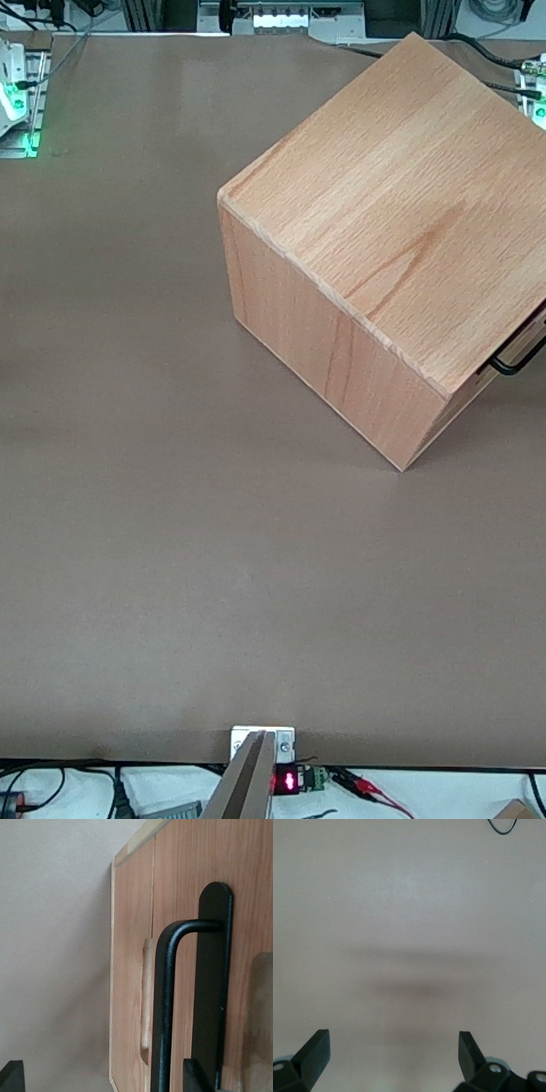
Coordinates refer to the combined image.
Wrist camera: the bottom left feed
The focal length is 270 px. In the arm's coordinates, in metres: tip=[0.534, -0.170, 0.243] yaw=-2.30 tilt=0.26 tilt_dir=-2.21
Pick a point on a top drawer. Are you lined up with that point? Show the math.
Top drawer: pixel (252, 869)
Spot straight below the gripper: (70, 980)
Gap right in the picture ≈ 0.061 m
Gap up in the picture ≈ 0.099 m
Picture right, in the arm's axes = (cos(yaw), sin(yaw)) = (cos(-2.30), sin(-2.30)) = (-0.666, -0.746)
Picture up, in the arm's axes = (-sin(yaw), cos(yaw)) = (0.746, -0.666)
Move = gap right · picture right + gap up · picture up = 0.061 · (-0.666, -0.746) + 0.099 · (0.746, -0.666) = (0.033, -0.111) m
Goal = tip + move = (0.534, -0.170) + (0.033, -0.111) = (0.567, -0.281) m
Distance to move = √(0.033² + (-0.111)²) = 0.116 m
Lined up (within 0.02 m)? 0.116 ≥ 0.02, so no
